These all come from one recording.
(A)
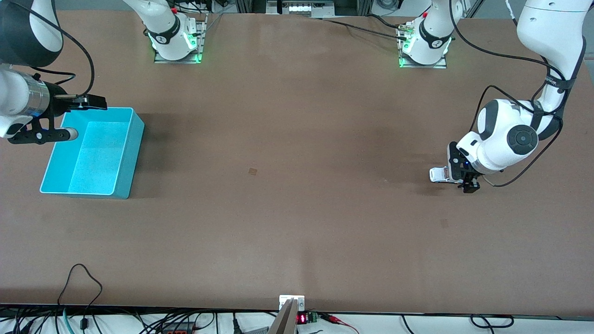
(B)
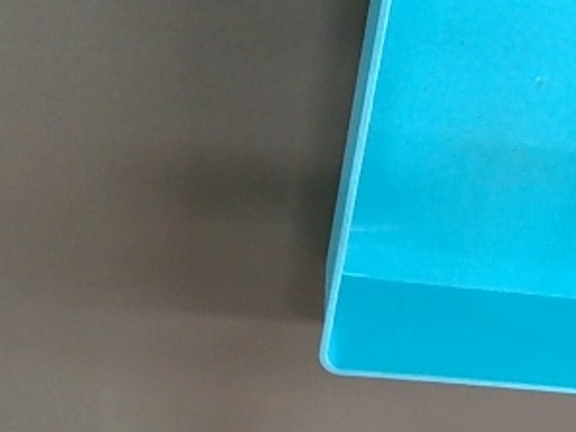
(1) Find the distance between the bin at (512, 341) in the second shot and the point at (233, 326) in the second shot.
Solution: 7.7 inches
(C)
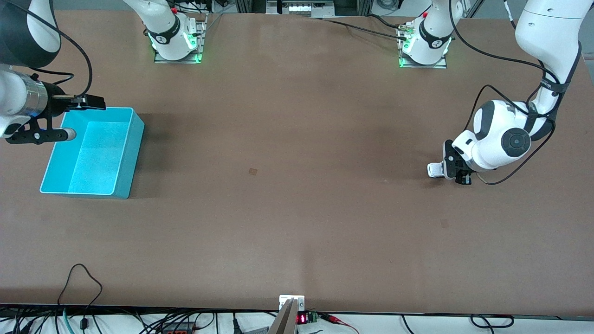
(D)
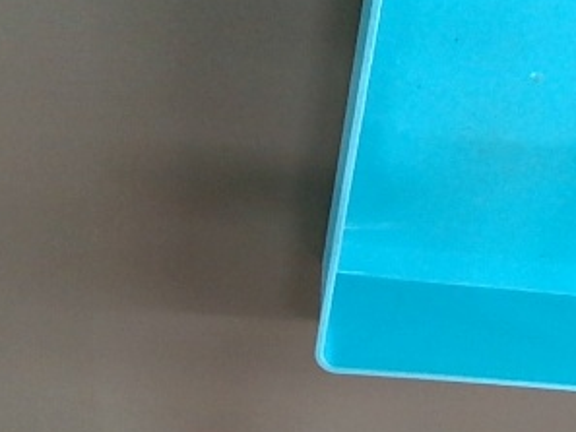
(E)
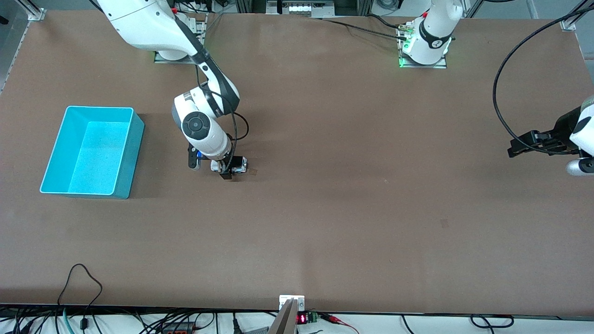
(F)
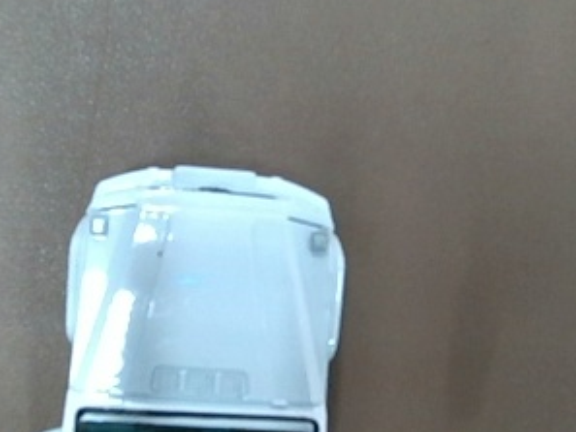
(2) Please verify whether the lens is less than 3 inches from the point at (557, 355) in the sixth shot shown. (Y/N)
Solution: N
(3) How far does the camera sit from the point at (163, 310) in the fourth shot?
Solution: 21.1 inches
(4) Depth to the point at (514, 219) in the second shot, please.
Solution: 20.0 inches
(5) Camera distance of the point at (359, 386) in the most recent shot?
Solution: 6.5 inches
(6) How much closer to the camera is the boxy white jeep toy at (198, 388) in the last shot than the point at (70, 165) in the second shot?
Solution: 14.0 inches
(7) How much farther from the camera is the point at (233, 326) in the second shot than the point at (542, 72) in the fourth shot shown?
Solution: 3.1 inches
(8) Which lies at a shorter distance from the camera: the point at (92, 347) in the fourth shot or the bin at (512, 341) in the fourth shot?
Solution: The bin at (512, 341) in the fourth shot
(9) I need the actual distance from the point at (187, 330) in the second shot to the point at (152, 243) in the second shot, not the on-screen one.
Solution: 2.9 inches
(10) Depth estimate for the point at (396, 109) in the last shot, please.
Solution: 6.4 inches
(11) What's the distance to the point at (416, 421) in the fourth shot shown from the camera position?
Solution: 23.1 inches
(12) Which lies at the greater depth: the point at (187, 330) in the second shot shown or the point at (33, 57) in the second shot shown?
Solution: The point at (187, 330) in the second shot shown
